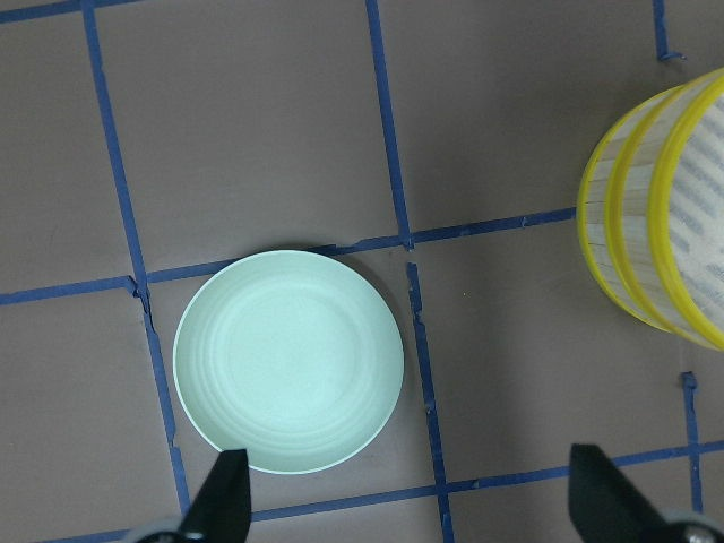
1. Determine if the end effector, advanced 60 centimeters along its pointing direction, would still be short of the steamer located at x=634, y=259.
no
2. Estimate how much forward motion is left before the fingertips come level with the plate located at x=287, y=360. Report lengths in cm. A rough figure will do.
The plate located at x=287, y=360: 32 centimeters.
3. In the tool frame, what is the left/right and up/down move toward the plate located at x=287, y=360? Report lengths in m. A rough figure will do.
The sideways and vertical offset from the gripper's axis to the plate located at x=287, y=360 is 0.09 meters to the left and 0.06 meters down.
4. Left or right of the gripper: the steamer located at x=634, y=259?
From what I can see, right.
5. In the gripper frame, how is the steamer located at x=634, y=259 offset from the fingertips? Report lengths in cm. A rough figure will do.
It's 19 centimeters to the right, 4 centimeters up and 24 centimeters forward in the gripper's frame.
